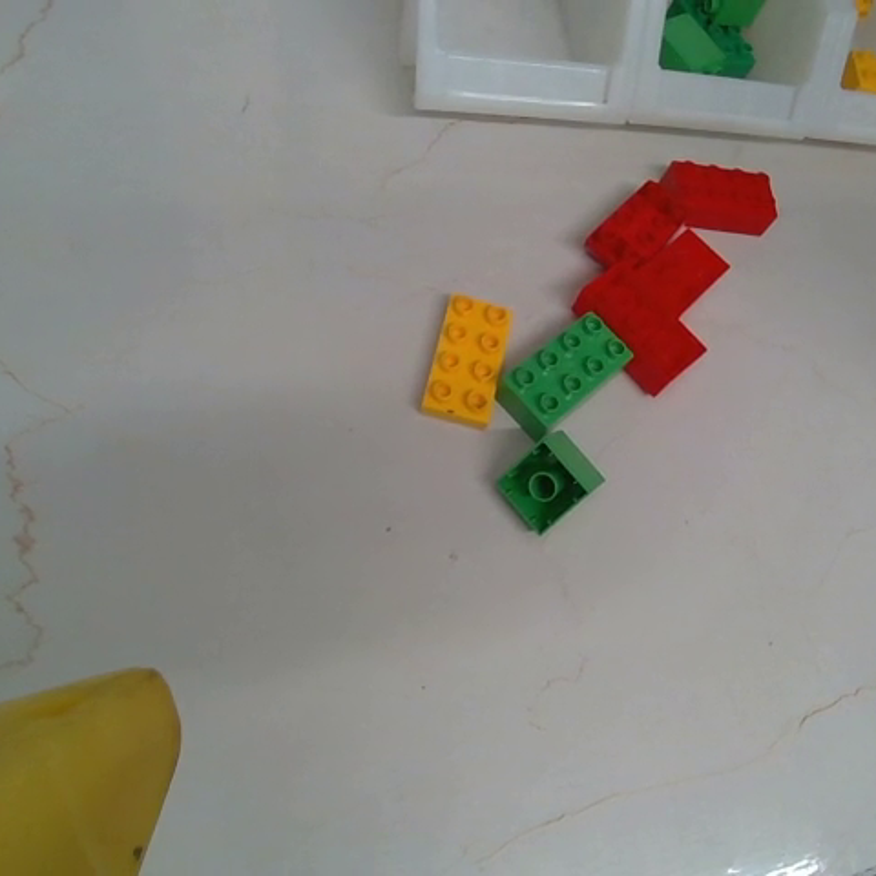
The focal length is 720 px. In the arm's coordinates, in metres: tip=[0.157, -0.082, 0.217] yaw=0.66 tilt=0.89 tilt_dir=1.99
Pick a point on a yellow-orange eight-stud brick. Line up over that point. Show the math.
Yellow-orange eight-stud brick: pixel (469, 356)
Going straight down, the gripper lands at: (385, 735)
Offset right in the image ≈ 0.028 m
Offset up in the image ≈ 0.165 m
Image right, in the arm's axes = (cos(yaw), sin(yaw)) = (cos(0.66), sin(0.66)) = (0.790, 0.613)
Image up, in the arm's axes = (-sin(yaw), cos(yaw)) = (-0.613, 0.790)
Move = offset right × image right + offset up × image up = 0.028 × (0.790, 0.613) + 0.165 × (-0.613, 0.790) = (-0.079, 0.148) m
Goal = tip + move = (0.157, -0.082) + (-0.079, 0.148) = (0.078, 0.066) m
Distance to move = √((-0.079)² + 0.148²) = 0.168 m
Already lined up (within 0.02 m)? 0.168 ≥ 0.02, so no
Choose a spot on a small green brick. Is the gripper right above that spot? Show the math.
Small green brick: pixel (553, 382)
Going straight down, the gripper lands at: (385, 735)
Offset right in the image ≈ 0.066 m
Offset up in the image ≈ 0.152 m
Image right, in the arm's axes = (cos(yaw), sin(yaw)) = (cos(0.66), sin(0.66)) = (0.790, 0.613)
Image up, in the arm's axes = (-sin(yaw), cos(yaw)) = (-0.613, 0.790)
Move = offset right × image right + offset up × image up = 0.066 × (0.790, 0.613) + 0.152 × (-0.613, 0.790) = (-0.041, 0.161) m
Goal = tip + move = (0.157, -0.082) + (-0.041, 0.161) = (0.116, 0.079) m
Distance to move = √((-0.041)² + 0.161²) = 0.166 m
Lined up (within 0.02 m)? 0.166 ≥ 0.02, so no
